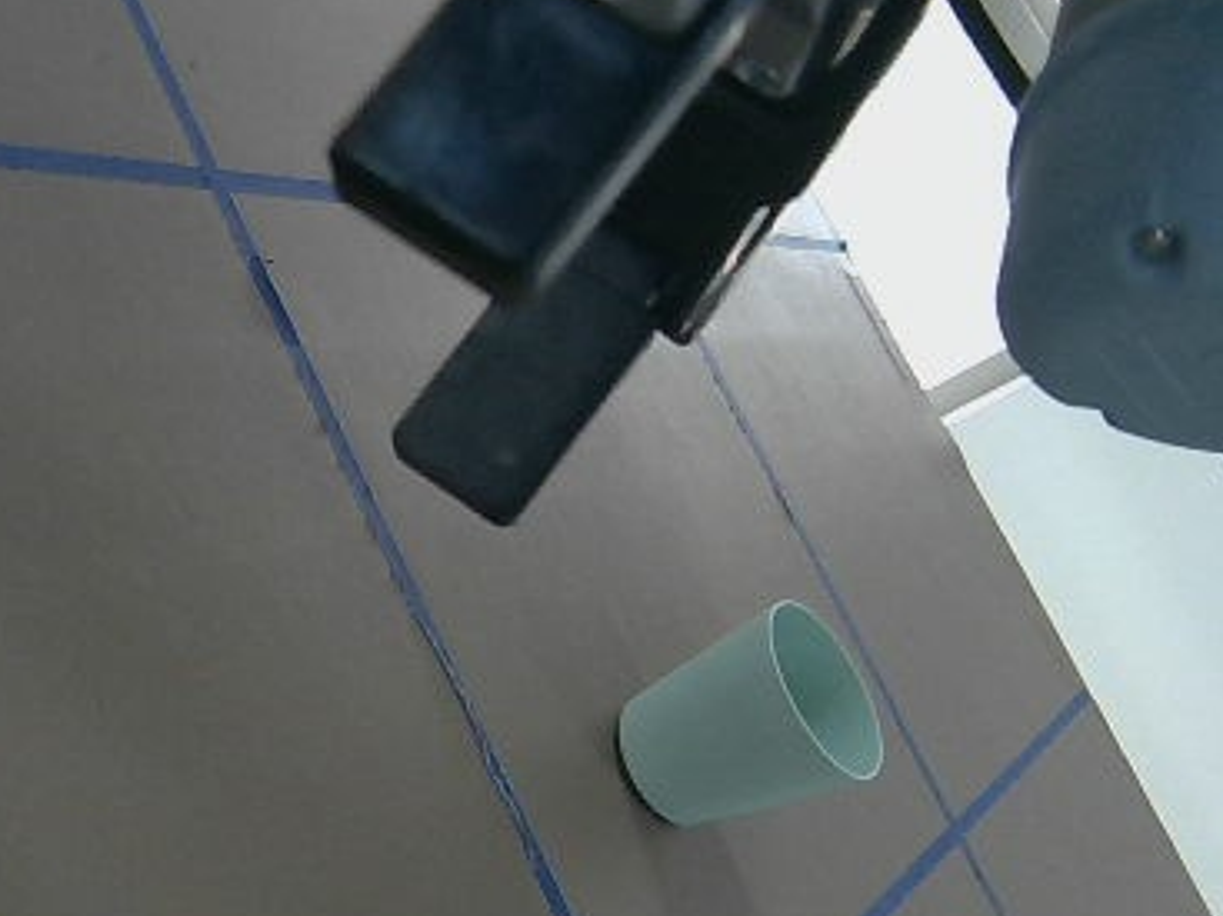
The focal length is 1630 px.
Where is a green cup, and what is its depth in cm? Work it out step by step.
Pixel: (761, 724)
Edge pixels: (645, 800), (855, 671)
Apparent span = √((855 − 645)² + (800 − 671)²) = 246 px
Real span ≈ 9.6 cm
Distance = focal length × real span ÷ apparent span = 1630 × 9.6 ÷ 246 = 63.6 cm
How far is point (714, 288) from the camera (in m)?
0.260
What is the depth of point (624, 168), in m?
0.175
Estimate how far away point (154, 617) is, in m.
0.481
